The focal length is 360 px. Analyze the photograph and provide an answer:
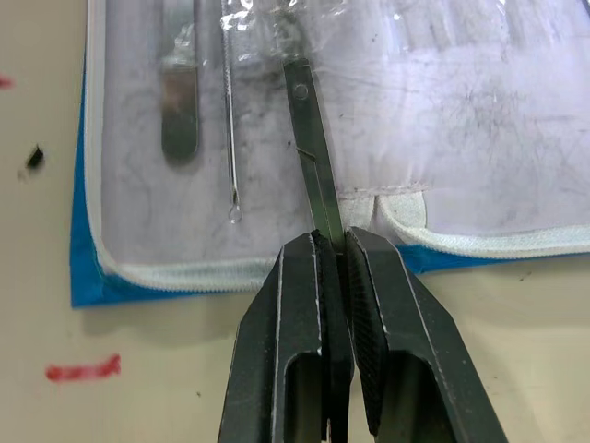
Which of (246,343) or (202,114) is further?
(202,114)

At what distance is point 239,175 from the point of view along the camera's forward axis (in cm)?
11.1

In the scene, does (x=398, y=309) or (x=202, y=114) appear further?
(x=202, y=114)

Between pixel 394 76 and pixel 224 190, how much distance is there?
0.07 meters

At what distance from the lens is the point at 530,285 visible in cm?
10.6

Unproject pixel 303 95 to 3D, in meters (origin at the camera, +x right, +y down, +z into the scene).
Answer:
(0.002, -0.037, 0.113)

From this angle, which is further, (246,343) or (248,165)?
(248,165)

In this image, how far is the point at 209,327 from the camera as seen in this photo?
103mm

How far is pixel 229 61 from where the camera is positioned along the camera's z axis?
119 millimetres

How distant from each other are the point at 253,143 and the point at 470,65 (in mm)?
77

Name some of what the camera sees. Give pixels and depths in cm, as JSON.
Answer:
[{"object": "thin probe", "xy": [229, 119], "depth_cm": 11.5}, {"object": "flat handle", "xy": [180, 102], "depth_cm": 11.5}]

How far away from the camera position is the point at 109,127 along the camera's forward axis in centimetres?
11.9

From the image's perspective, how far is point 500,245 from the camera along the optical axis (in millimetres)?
107

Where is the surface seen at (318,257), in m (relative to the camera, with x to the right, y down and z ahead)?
(0.005, 0.010, 0.088)

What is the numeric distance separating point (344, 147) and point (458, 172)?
36 mm

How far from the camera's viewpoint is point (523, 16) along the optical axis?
4.97 inches

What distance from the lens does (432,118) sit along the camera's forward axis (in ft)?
0.38

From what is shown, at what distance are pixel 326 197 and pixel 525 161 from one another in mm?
65
